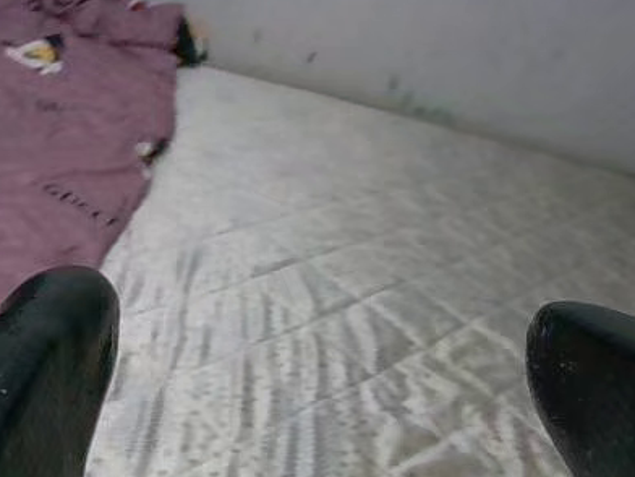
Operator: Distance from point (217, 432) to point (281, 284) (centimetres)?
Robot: Around 23.8 cm.
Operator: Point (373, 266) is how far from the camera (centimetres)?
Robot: Approximately 84.2 cm.
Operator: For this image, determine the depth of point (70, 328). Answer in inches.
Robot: The depth is 3.1 in.
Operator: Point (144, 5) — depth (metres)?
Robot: Estimated at 1.231 m.
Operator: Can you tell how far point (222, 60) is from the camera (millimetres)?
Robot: It's roughly 1327 mm from the lens.
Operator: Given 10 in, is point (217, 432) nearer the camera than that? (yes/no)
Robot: no
